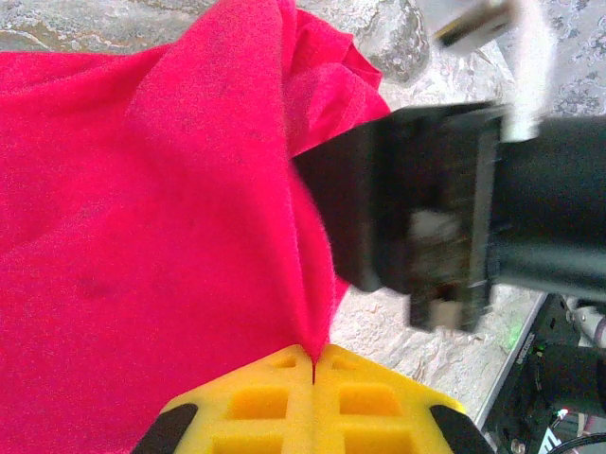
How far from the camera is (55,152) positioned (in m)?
0.179

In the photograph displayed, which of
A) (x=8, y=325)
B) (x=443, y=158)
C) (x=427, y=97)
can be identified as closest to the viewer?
(x=443, y=158)

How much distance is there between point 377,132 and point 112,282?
0.449ft

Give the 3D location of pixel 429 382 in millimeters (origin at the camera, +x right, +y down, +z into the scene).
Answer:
(101, 129, 306)

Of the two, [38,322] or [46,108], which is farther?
[46,108]

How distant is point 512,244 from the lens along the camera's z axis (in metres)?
0.105

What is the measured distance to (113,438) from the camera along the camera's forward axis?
0.163 m

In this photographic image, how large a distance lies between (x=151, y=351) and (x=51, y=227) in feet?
0.239

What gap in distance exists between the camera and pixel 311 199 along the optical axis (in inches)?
5.38

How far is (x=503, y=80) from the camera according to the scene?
468 millimetres

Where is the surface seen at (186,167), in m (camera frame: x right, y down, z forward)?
(-0.054, -0.027, 0.165)

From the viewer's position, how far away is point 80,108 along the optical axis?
0.188 m

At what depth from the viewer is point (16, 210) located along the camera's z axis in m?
0.166

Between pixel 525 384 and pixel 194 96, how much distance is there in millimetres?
400

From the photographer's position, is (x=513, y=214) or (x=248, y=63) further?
(x=248, y=63)

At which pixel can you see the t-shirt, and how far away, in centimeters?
[143,236], 17.8 centimeters

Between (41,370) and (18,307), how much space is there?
28 millimetres

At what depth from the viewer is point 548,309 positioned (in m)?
0.416
